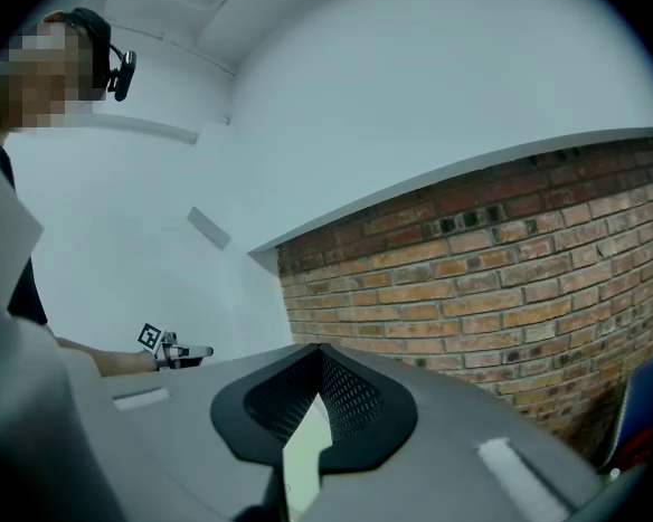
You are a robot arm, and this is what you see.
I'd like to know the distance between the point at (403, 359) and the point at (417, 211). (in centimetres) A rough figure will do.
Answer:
roughly 48 centimetres
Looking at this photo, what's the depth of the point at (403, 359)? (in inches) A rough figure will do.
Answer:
roughly 19 inches
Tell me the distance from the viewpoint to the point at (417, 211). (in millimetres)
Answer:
roughly 457 millimetres
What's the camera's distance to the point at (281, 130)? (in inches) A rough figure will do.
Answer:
roughly 22 inches
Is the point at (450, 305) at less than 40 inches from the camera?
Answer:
yes
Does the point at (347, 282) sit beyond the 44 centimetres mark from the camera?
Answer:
yes
